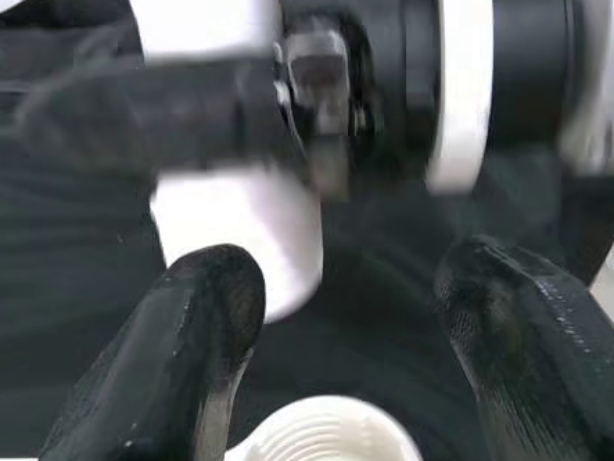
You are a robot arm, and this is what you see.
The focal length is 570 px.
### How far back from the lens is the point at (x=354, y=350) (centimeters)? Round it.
25 cm

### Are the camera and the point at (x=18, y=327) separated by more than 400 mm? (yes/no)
no

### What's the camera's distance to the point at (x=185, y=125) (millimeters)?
125 mm

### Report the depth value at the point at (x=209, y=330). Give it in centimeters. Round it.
7 cm

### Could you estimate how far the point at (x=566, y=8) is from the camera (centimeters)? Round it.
11 cm

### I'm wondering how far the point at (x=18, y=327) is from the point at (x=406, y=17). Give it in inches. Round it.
10 in

